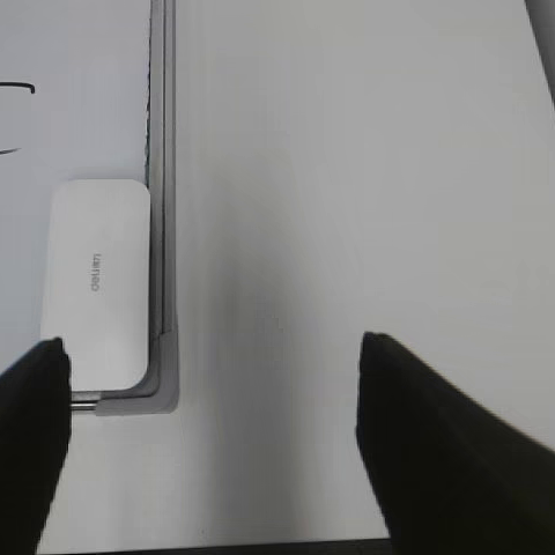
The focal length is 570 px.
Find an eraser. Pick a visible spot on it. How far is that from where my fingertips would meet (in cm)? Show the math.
Where the fingertips would meet: at (213, 375), depth ≈ 12.1 cm
Eraser: at (98, 291), depth ≈ 34.0 cm
Forward = object depth − fingertip depth = 34.0 − 12.1 = 21.9 cm
Right of the fingertips ≈ -7.1 cm
Down from the fingertips ≈ -0.4 cm
Total distance = √(forward² + right² + down²) = √(21.9² + (-7.1)² + (-0.4)²) = 23.0 cm
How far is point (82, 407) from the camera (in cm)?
34.1
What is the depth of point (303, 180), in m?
0.404
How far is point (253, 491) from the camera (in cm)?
33.8
